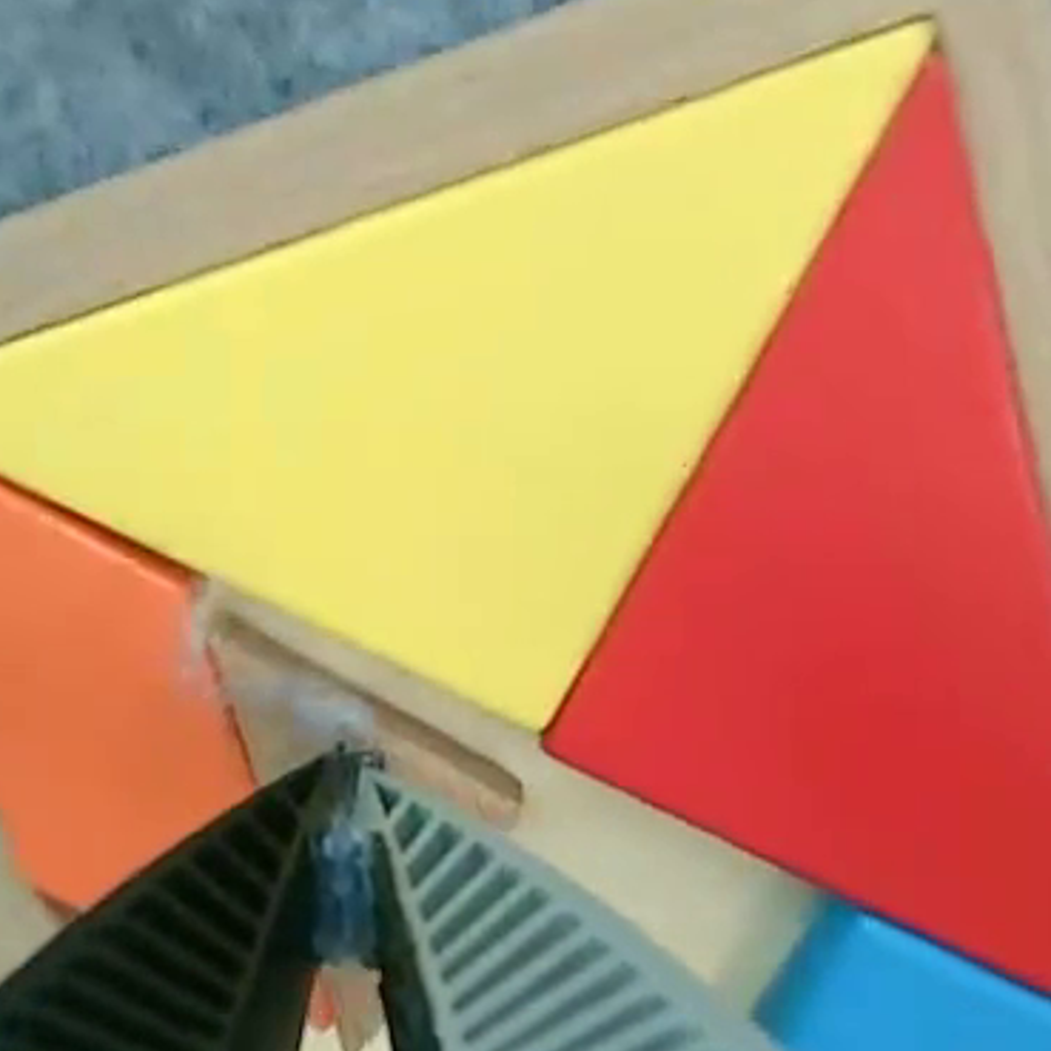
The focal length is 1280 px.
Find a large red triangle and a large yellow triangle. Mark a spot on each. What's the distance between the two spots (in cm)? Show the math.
Large red triangle: pixel (870, 633), depth ≈ 11.2 cm
Large yellow triangle: pixel (414, 434), depth ≈ 10.9 cm
Gap across the image ≈ 4.3 cm
Depth gap = 11.2 − 10.9 = 0.3 cm
Total distance = √(gap across the image² + depth gap²) = √(4.3² + 0.3²) = 4.3 cm
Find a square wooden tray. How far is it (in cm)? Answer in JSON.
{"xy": [357, 135], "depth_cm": 10.4}
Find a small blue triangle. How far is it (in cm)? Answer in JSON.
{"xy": [927, 1018], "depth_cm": 12.3}
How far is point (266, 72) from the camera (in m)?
0.11
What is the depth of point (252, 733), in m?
0.12
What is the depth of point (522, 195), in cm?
10.4
